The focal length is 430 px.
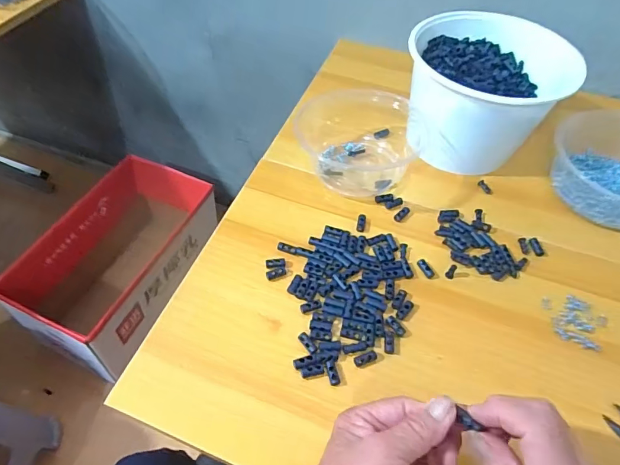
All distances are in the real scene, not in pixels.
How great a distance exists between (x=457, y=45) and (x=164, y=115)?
2.054 ft

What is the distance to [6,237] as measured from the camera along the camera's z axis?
43.80 inches

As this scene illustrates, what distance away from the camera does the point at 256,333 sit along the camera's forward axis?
1.165ft

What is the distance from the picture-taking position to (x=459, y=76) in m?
0.458

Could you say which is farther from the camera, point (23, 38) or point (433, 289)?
point (23, 38)

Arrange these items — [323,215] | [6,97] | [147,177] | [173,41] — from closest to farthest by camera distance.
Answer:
[323,215], [173,41], [147,177], [6,97]

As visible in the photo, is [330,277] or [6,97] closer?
[330,277]

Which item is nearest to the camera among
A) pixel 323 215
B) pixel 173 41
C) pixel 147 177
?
pixel 323 215

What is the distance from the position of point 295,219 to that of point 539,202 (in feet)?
0.831

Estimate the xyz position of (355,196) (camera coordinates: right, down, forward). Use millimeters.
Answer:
(47, -38, 454)

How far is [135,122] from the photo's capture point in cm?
95.7

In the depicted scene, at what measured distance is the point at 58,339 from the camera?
70.8cm

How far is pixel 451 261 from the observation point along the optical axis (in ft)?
1.338

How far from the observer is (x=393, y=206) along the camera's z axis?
44.5cm

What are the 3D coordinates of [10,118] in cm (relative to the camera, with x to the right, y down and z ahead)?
(-80.9, -30.9, 111.4)

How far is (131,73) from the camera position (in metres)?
0.833

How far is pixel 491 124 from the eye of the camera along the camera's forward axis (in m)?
0.428

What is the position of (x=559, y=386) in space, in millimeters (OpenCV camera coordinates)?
(193, 119, 348)

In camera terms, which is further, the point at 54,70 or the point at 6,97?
the point at 6,97

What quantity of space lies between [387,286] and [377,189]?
0.117m

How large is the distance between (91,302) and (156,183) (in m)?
0.291

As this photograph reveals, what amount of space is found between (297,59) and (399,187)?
34.1 centimetres

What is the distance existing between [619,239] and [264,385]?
1.235ft
